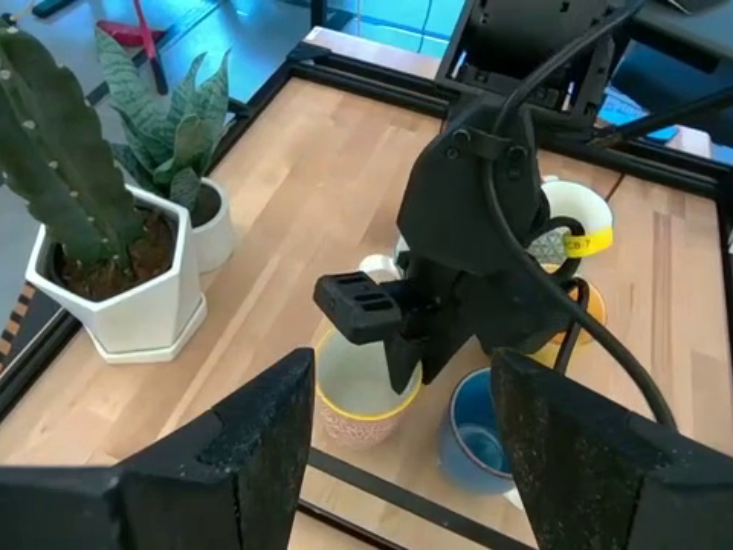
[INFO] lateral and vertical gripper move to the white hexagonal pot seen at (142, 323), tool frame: left 8.4 in, down 5.6 in
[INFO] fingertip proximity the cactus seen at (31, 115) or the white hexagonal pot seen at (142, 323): the cactus
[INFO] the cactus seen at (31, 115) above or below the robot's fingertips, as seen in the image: above
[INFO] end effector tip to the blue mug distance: 10.9 in
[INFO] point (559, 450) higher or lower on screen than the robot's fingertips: lower
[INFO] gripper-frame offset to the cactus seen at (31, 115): left 7.9 in, up 1.9 in, forward 8.0 in
